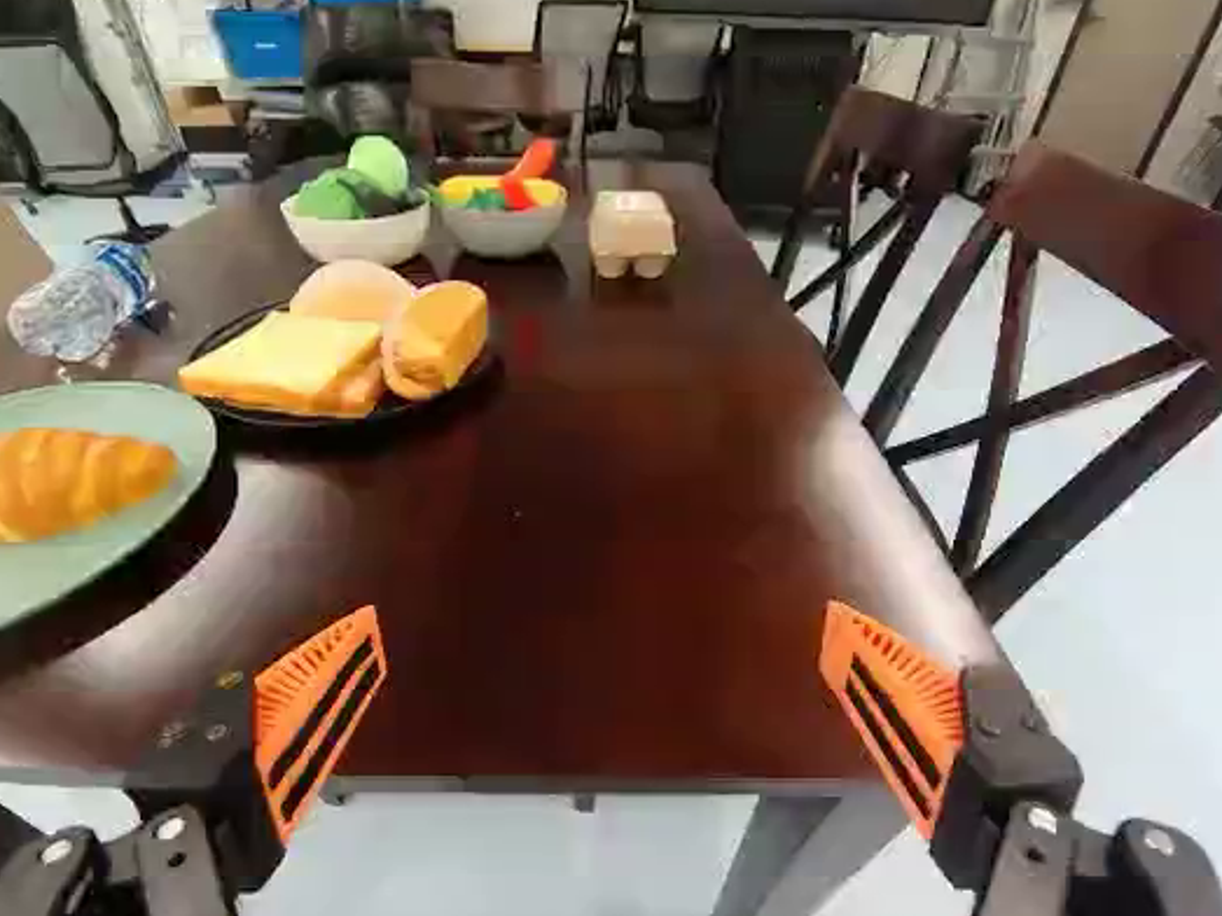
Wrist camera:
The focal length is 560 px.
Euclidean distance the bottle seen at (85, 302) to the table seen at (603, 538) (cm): 49.5
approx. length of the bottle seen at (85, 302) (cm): 14.0
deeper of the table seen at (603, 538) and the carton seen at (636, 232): carton
